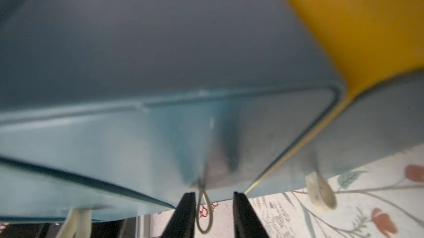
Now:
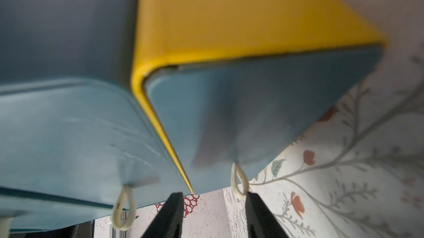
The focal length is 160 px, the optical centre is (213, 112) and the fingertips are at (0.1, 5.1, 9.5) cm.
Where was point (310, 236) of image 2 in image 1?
out of view
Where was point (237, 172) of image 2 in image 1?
[319, 183]
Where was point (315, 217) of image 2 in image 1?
out of view
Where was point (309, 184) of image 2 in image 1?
[411, 204]
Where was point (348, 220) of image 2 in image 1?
out of view
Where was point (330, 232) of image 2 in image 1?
out of view
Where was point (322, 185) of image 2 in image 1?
out of view
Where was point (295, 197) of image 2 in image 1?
[380, 214]
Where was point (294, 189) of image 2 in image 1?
[379, 206]
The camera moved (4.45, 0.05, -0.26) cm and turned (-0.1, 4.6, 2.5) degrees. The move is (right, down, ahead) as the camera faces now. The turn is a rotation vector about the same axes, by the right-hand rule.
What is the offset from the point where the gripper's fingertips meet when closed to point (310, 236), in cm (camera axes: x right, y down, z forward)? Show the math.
In image 1: out of view, so can't triangulate
Depth ≈ 10.6 cm
Right of the camera ≈ 6.5 cm
Down from the camera ≈ 7.7 cm
From the fingertips = (right, down, depth) - fingertips = (6.5, 7.7, 10.6) - (0.1, 5.1, 9.5) = (6.4, 2.6, 1.1) cm
Would closing now pinch that exact spot? no
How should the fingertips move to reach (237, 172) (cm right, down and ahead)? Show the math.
In image 1: (319, 183)
Lens distortion: small
Corrected for the turn = (319, 183) rotated by (0.1, -4.6, -2.5) degrees = (304, 175)
Shift in x = 304 - 237 = 67 px
Pixels from centre = 304 - 213 = 91 px
Depth = (focal length × move right - pixels from centre × move ahead) / shift = (160 × 4.45 - 91 × (-0.26)) / 67 = (712 - (-23.66)) / 67 = 735.66 / 67 = 11.0 cm
Right of the camera ≈ 1.6 cm
Down from the camera ≈ 3.9 cm
From the fingertips = (right, down, depth) - fingertips = (1.6, 3.9, 11.0) - (0.1, 5.1, 9.5) = (1.5, -1.2, 1.5) cm
Would closing now pinch that exact spot? no
